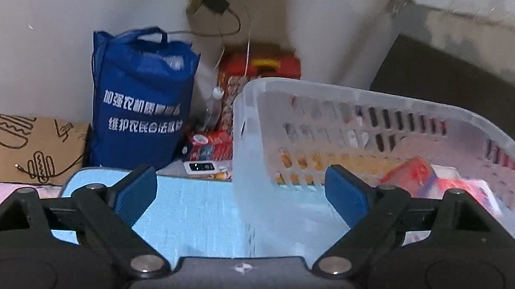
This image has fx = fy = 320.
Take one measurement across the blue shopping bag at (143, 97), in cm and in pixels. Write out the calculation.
Actual span: about 23.4 cm
Edge pixels: (94, 96), (191, 99)
Span in the image = sqrt((191 - 94)^2 + (99 - 96)^2) = 97 px
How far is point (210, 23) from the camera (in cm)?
84.8
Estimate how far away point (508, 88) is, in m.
0.731
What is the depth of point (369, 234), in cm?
6.9
